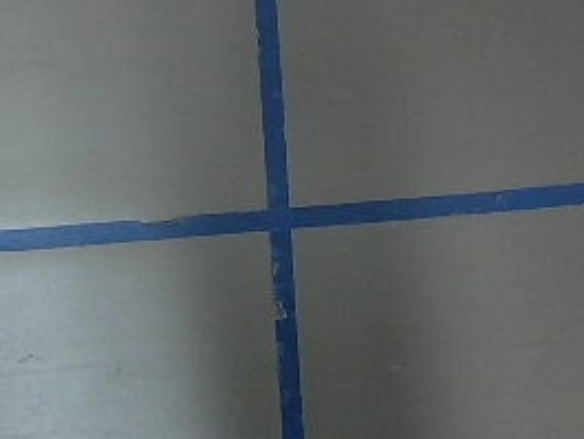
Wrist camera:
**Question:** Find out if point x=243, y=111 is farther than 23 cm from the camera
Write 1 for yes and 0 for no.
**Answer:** 1

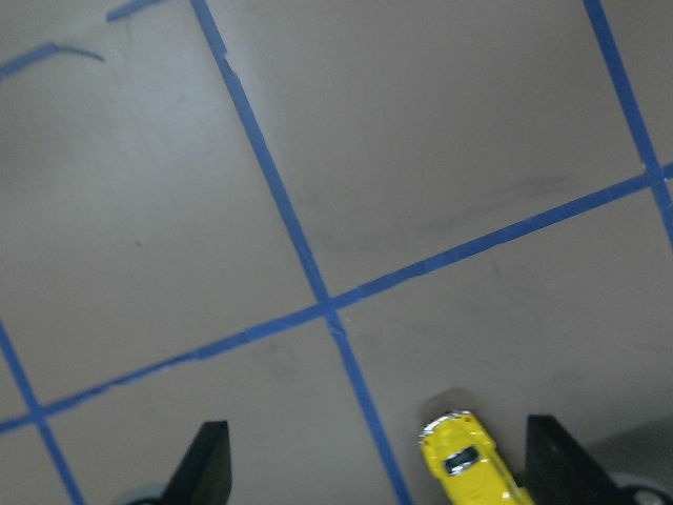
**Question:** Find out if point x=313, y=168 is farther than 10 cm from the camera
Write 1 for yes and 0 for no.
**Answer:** 1

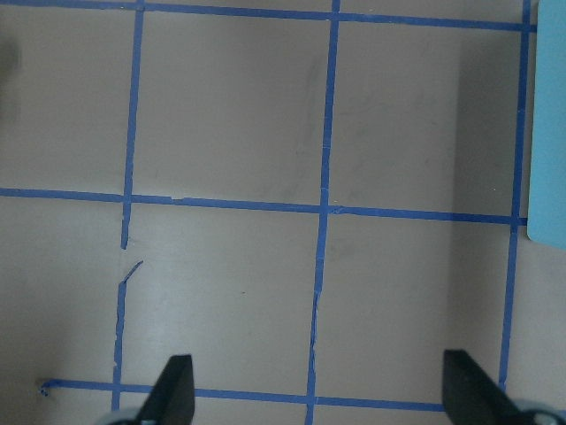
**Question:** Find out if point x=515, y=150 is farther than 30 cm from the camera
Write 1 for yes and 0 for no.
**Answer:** 1

